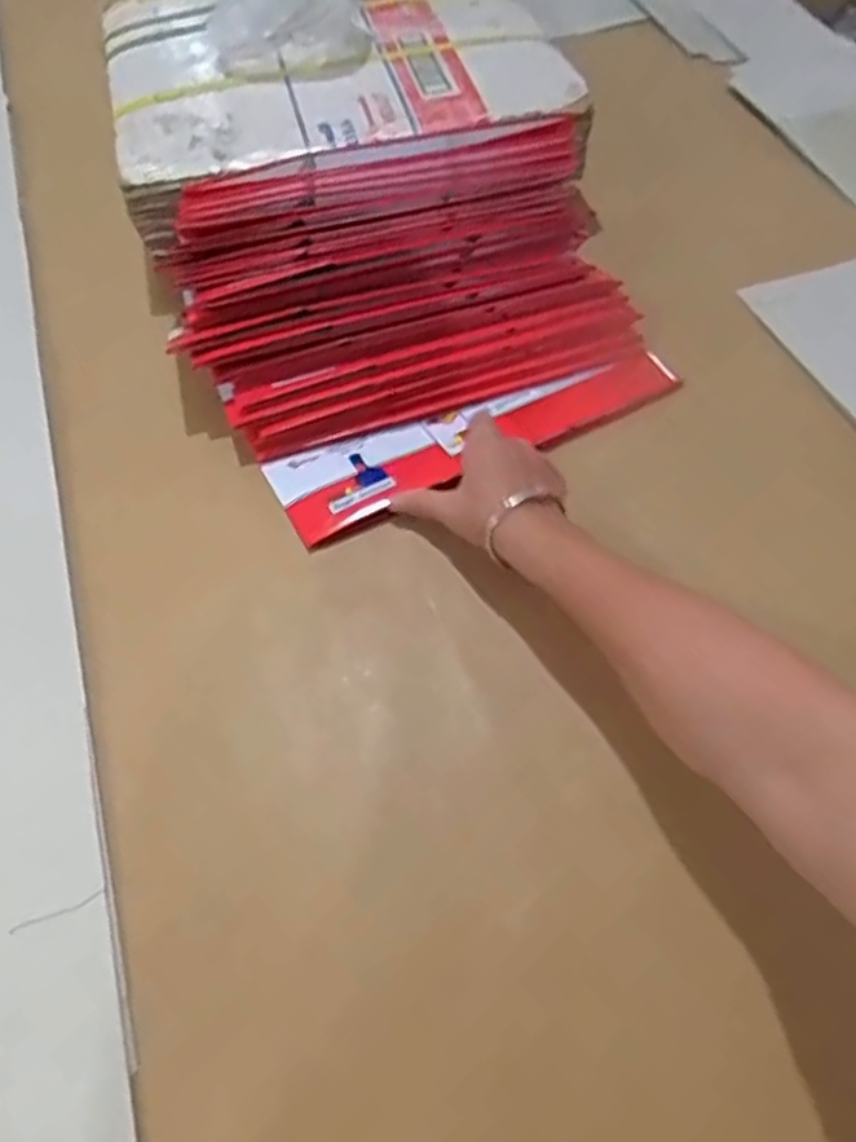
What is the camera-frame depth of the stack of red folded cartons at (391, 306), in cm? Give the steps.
Opposite edges: (167, 349), (583, 197)
Physical span across the view ≈ 38.8 cm
Span in pixels = √((583 − 167)² + (349 − 197)²) = 443 px
Focal length ≈ 830 px
Depth = focal length × physical span / span in pixels = 830 × 38.8 / 443 = 72.7 cm
